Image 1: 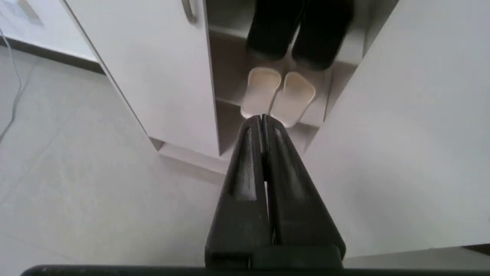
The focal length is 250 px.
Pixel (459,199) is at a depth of 41.6 cm.
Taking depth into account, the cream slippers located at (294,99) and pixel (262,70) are 12.9 cm apart.
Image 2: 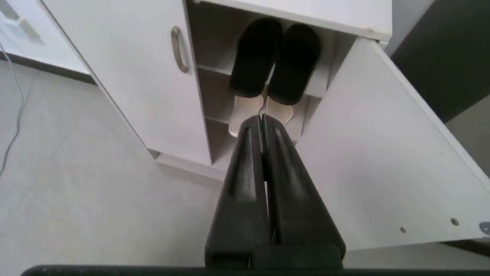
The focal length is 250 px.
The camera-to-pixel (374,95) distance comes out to 37.3 cm.
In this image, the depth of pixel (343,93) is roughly 45.9 cm.
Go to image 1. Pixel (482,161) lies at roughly 33.2 cm from the camera.
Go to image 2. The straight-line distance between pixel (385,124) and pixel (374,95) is 4.6 cm.
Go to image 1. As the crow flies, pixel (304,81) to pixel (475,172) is 38.7 cm.
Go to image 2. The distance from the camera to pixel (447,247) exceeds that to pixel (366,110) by 62.4 cm.
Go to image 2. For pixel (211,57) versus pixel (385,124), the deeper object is pixel (211,57).
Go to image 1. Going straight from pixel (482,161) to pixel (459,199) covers 11.7 cm.
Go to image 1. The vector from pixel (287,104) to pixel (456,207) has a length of 39.5 cm.
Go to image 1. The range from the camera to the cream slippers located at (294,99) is 64.2 cm.
